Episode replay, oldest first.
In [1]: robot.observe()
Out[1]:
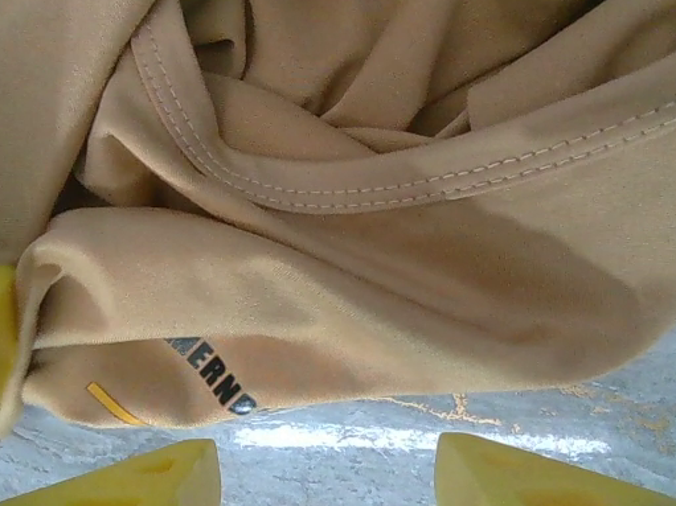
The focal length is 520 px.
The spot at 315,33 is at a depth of 12.8 cm.
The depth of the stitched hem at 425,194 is 11.2 cm.
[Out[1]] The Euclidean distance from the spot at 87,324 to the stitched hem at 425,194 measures 8.4 cm.
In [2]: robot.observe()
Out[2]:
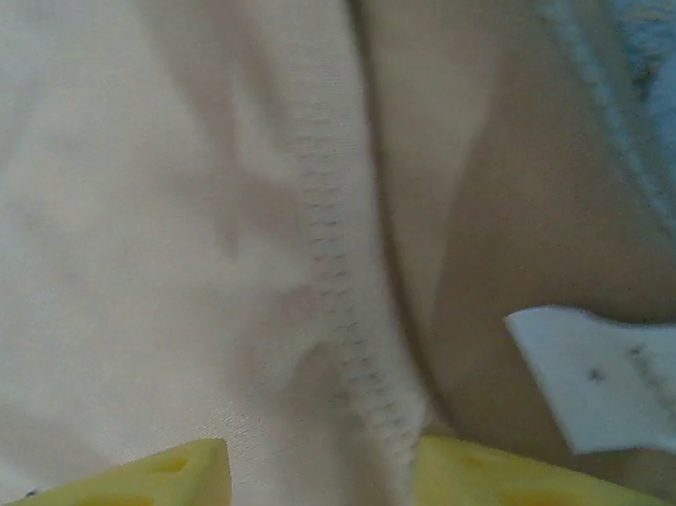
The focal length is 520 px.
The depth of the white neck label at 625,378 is 7.7 cm.
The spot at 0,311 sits 13.8 cm from the camera.
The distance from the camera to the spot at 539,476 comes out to 7.3 cm.
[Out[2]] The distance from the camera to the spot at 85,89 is 10.8 cm.
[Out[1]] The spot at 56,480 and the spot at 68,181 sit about 14.7 cm from each other.
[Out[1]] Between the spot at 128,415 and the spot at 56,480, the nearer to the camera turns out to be the spot at 128,415.
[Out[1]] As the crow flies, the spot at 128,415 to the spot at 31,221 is 5.7 cm.
